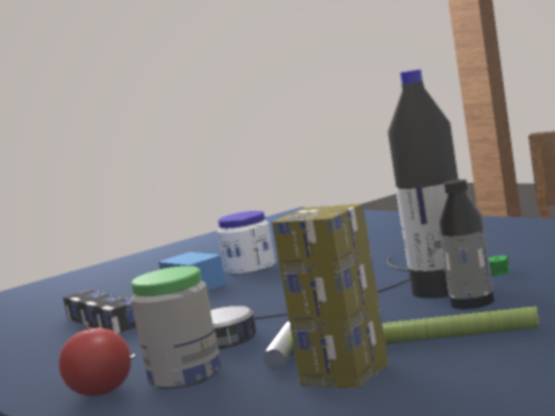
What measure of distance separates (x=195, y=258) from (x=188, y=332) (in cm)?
52.5

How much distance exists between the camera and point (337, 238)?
3.360ft

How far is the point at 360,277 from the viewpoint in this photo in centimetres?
105.9

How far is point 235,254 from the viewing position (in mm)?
1694

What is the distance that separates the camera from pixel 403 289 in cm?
141.7

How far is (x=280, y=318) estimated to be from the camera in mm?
1380

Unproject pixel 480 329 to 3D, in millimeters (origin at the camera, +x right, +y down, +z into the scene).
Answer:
(237, 142, 1134)

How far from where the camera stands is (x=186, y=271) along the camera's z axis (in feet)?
3.85

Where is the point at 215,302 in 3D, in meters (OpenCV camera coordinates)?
(-0.096, 0.147, 1.543)

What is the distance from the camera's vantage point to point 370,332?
3.509ft

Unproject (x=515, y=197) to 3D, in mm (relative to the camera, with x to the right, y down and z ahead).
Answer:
(649, -28, 2645)

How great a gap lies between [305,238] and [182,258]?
678 millimetres

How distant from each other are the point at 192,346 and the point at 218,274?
0.51m

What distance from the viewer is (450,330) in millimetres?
1142

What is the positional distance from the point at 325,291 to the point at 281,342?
160 mm

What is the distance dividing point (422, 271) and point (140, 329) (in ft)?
1.32

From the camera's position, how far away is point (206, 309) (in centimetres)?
116.5
